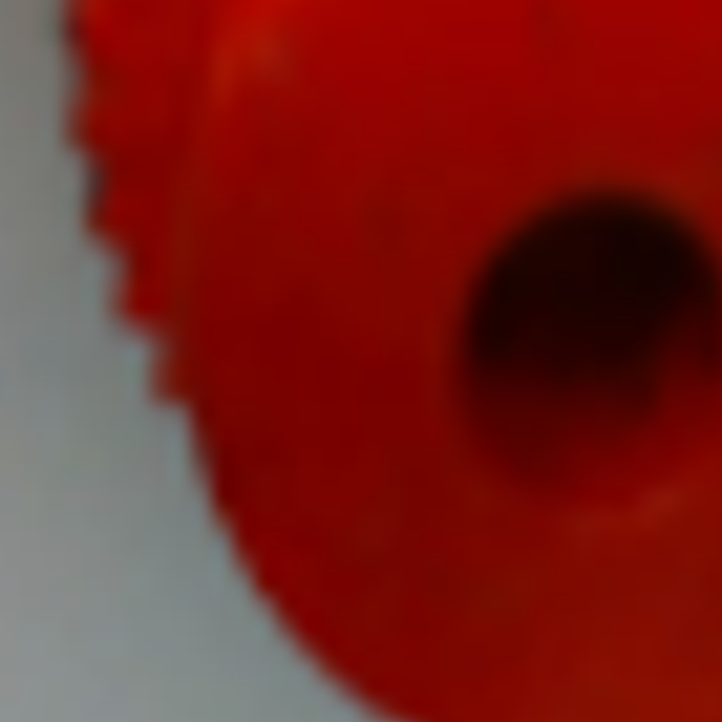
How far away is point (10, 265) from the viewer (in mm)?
243

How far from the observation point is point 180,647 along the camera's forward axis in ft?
0.860

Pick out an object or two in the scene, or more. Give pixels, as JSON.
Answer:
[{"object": "red gear", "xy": [583, 53]}]

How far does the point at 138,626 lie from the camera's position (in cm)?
26.2

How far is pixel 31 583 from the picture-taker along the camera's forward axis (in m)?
0.263
